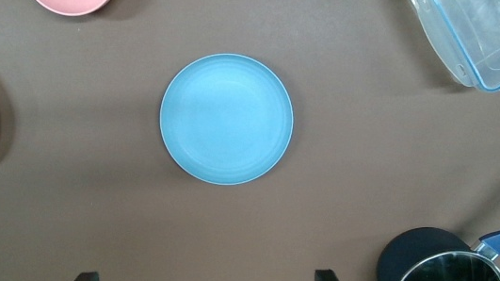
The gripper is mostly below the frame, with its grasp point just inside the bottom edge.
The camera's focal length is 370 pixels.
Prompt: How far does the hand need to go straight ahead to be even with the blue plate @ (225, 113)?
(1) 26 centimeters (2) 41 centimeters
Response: (2)

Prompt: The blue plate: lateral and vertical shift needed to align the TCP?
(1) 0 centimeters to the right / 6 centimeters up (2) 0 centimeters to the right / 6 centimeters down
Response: (1)

